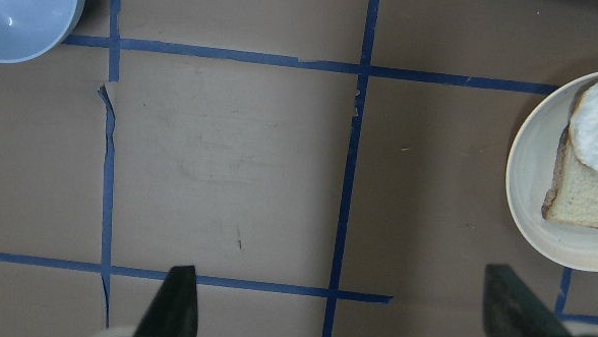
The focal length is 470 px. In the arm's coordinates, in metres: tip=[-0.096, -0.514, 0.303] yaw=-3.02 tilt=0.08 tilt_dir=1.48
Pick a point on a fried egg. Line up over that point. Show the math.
Fried egg: pixel (596, 120)
Going straight down, the gripper lands at: (317, 109)
Error right in the image ≈ 0.256 m
Error up in the image ≈ -0.008 m
Image right, in the arm's axes = (cos(yaw), sin(yaw)) = (cos(-3.02), sin(-3.02)) = (-0.993, -0.121)
Image up, in the arm's axes = (-sin(yaw), cos(yaw)) = (0.121, -0.993)
Move = error right × image right + error up × image up = 0.256 × (-0.993, -0.121) + (-0.008) × (0.121, -0.993) = (-0.255, -0.023) m
Goal = tip + move = (-0.096, -0.514) + (-0.255, -0.023) = (-0.351, -0.537) m
Distance to move = √((-0.255)² + (-0.023)²) = 0.256 m
Lined up already (within 0.02 m)? 0.256 ≥ 0.02, so no
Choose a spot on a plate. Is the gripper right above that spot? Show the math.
Plate: pixel (585, 248)
Going straight down, the gripper lands at: (317, 109)
Error right in the image ≈ 0.269 m
Error up in the image ≈ -0.145 m
Image right, in the arm's axes = (cos(yaw), sin(yaw)) = (cos(-3.02), sin(-3.02)) = (-0.993, -0.121)
Image up, in the arm's axes = (-sin(yaw), cos(yaw)) = (0.121, -0.993)
Move = error right × image right + error up × image up = 0.269 × (-0.993, -0.121) + (-0.145) × (0.121, -0.993) = (-0.285, 0.111) m
Goal = tip + move = (-0.096, -0.514) + (-0.285, 0.111) = (-0.381, -0.403) m
Distance to move = √((-0.285)² + 0.111²) = 0.306 m
Lined up (within 0.02 m)? 0.306 ≥ 0.02, so no
